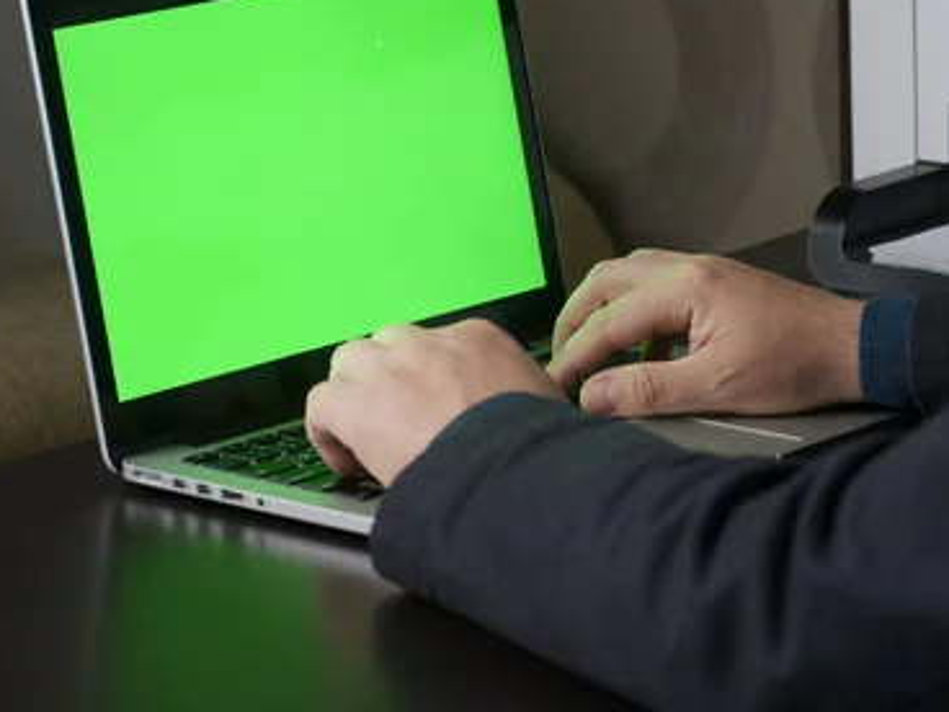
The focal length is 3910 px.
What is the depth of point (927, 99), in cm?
208.9
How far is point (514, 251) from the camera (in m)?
1.87
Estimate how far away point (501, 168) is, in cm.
186.9
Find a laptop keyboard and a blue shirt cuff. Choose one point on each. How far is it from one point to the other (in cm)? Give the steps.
Laptop keyboard: pixel (305, 460), depth ≈ 167.9 cm
Blue shirt cuff: pixel (885, 352), depth ≈ 173.0 cm
Offset in the image plane ≈ 25.7 cm
Depth offset = 173.0 - 167.9 = 5.1 cm
Distance = √(offset in the image plane² + depth offset²) = √(25.7² + 5.1²) = 26.2 cm
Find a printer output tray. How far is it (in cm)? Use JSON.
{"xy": [916, 215], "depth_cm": 201.7}
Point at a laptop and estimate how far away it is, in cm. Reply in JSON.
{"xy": [300, 189], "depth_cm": 177.4}
